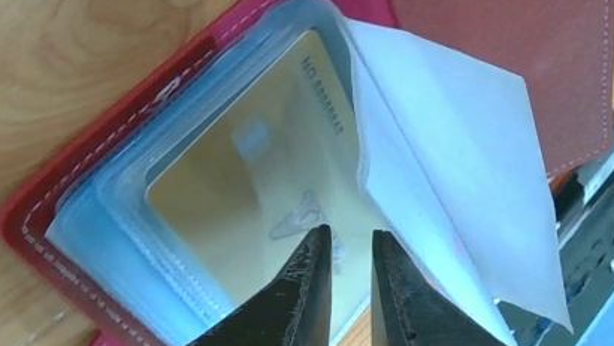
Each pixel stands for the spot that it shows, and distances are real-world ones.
- the point at x=212, y=282 distance from the point at x=250, y=6: 2.5 inches
- greater camera distance (the point at x=203, y=313, the point at x=72, y=66): the point at x=203, y=313
- the point at x=344, y=193 vs the point at x=362, y=51 farther: the point at x=344, y=193
- the point at x=212, y=282 depth estimate: 6.0 inches
